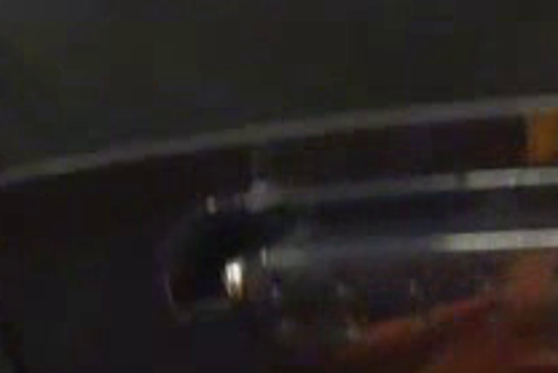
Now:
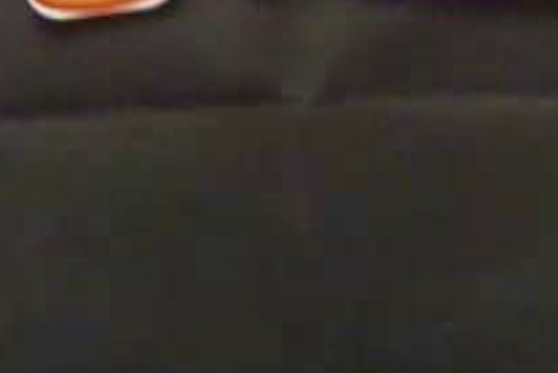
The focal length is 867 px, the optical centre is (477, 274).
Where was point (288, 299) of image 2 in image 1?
[386, 66]
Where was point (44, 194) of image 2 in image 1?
[178, 9]
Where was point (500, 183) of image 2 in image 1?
out of view
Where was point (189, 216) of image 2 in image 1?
[301, 7]
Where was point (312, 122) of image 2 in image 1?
out of view
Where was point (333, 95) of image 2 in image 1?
out of view
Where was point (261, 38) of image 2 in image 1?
out of view
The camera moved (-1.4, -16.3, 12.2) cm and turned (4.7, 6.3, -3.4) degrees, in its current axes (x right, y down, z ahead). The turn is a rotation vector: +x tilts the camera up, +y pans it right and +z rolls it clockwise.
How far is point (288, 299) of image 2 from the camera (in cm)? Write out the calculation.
Same point in image 1: (386, 66)
Lens distortion: too large to triangulate
Depth by eye ~ 56.5 cm
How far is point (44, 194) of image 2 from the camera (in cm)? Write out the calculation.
Same point in image 1: (178, 9)
Lens distortion: too large to triangulate
Depth by eye ~ 56.3 cm
